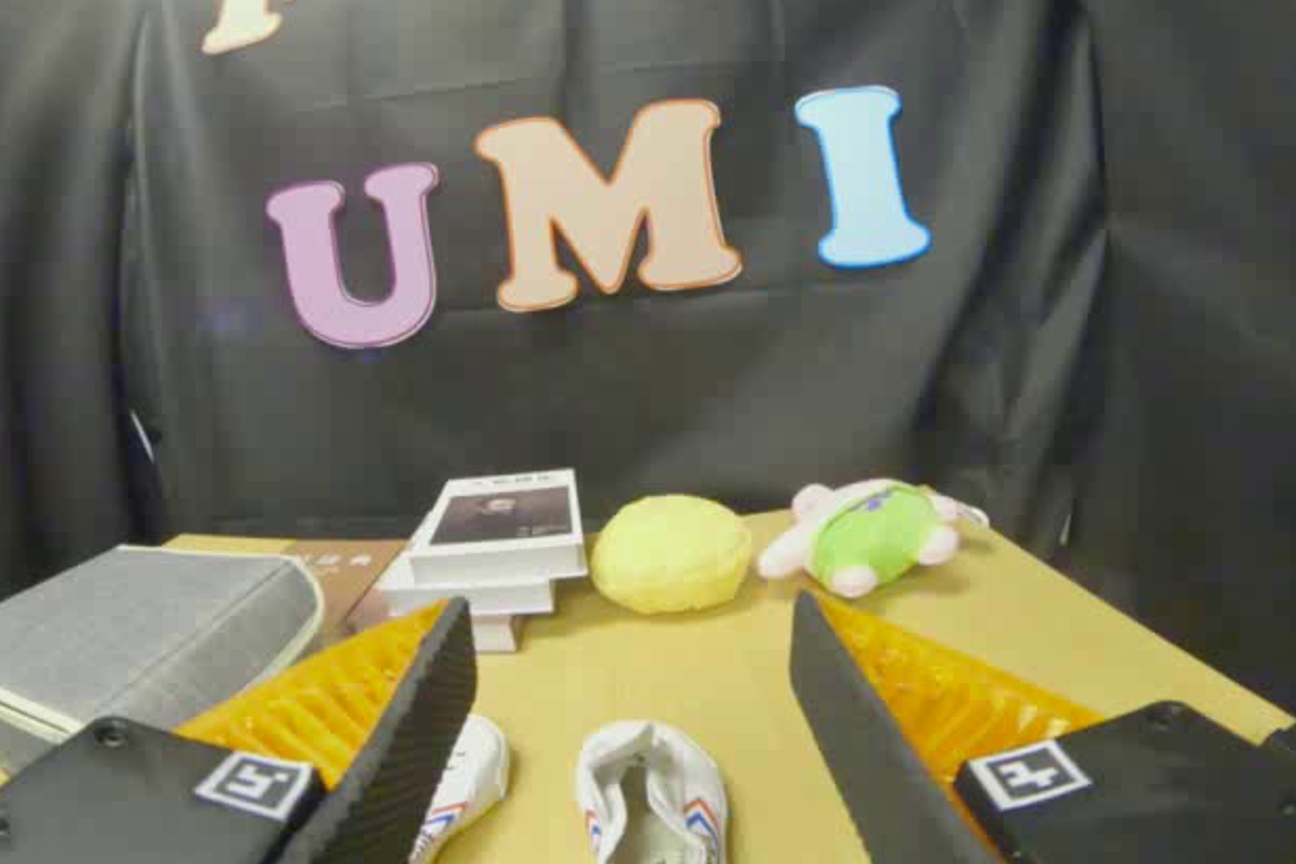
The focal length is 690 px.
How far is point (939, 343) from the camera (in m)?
1.047
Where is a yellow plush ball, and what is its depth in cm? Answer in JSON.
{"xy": [676, 551], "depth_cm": 65.4}
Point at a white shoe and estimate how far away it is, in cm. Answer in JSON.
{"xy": [646, 783], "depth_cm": 34.6}
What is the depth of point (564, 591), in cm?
74.0
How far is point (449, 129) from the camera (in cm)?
108.1
